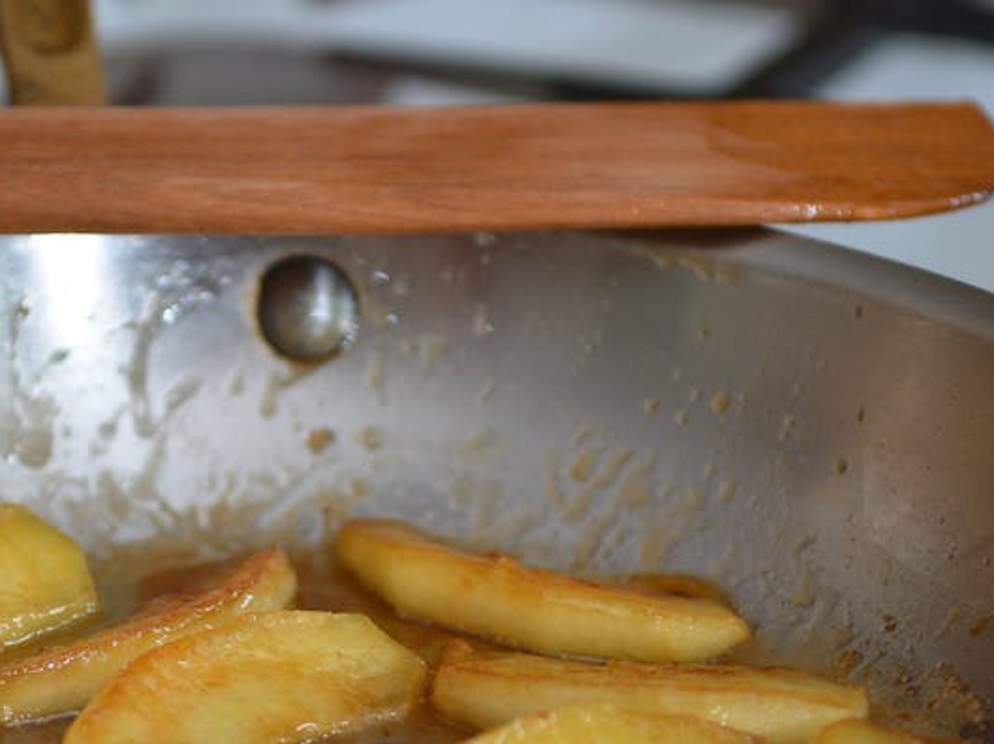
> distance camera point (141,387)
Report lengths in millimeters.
About 498 millimeters
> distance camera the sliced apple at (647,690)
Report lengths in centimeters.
About 43.5 centimeters
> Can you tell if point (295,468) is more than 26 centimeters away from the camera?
Yes
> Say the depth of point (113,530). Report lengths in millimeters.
About 497 millimeters
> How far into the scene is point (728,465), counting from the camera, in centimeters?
About 47.6 centimeters
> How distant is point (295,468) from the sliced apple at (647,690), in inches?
About 3.3 inches
